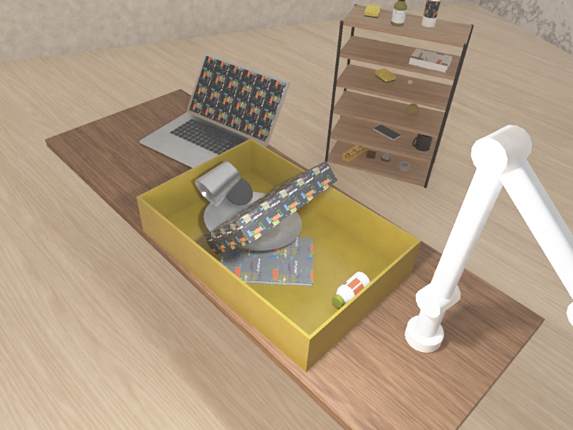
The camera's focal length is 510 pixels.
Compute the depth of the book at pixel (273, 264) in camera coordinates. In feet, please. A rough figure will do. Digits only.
4
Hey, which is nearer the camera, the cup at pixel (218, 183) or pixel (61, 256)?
cup at pixel (218, 183)
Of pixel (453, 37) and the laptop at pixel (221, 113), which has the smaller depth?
laptop at pixel (221, 113)
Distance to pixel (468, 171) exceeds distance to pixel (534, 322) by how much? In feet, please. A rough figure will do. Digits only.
5
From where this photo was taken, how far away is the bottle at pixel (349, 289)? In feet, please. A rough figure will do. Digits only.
4
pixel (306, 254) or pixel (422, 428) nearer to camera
pixel (422, 428)
